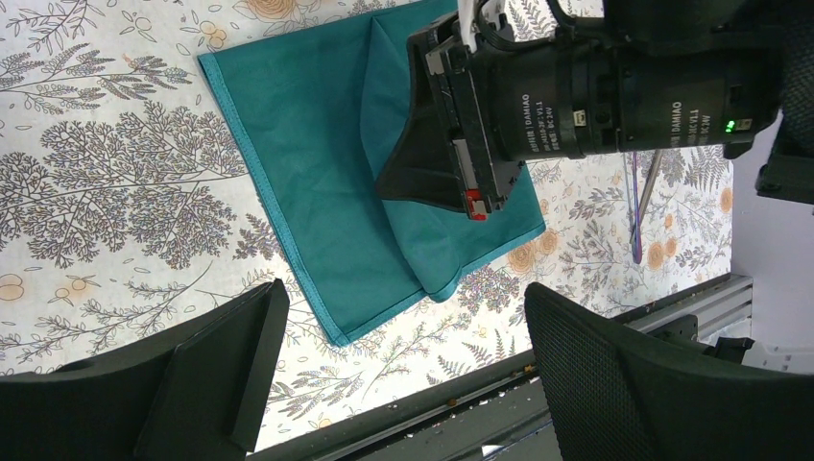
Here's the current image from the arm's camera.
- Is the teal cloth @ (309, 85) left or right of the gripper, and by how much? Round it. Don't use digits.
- left by seven centimetres
